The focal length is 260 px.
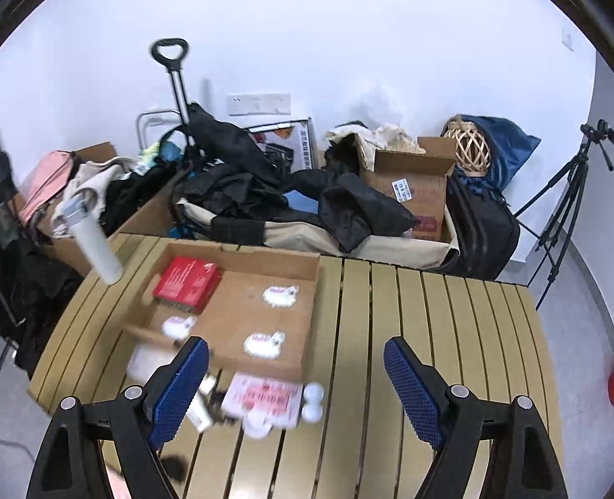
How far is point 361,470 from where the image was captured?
0.829 ft

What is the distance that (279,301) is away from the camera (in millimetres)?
456

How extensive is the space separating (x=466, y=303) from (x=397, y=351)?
18.79 inches

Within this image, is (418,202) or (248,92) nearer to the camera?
(418,202)

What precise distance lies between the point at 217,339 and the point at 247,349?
0.058m

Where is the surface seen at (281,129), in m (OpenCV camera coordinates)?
(-0.083, -0.418, 0.820)

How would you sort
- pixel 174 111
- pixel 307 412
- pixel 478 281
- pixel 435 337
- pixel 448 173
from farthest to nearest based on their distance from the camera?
pixel 174 111 > pixel 448 173 > pixel 478 281 > pixel 435 337 > pixel 307 412

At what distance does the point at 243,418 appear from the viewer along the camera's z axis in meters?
0.286

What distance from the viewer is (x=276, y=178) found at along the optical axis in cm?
84.2

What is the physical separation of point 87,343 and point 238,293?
356 mm

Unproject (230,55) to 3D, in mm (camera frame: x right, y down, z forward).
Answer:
(-266, -722, 719)

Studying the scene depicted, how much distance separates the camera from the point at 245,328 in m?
0.415

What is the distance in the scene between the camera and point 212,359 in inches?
13.06

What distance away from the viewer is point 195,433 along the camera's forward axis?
0.916ft

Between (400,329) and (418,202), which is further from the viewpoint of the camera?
(418,202)

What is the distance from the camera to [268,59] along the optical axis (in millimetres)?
727

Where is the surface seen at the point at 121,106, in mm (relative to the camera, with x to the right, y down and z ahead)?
(-853, -700, 833)

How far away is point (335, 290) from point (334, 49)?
0.780 metres

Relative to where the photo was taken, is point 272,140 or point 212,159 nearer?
point 212,159

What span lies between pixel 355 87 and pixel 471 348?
83.9 cm

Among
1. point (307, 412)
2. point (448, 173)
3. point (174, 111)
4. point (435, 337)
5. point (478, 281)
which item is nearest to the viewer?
point (307, 412)

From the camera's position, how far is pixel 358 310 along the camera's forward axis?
17.84 inches

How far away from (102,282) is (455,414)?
2.249ft
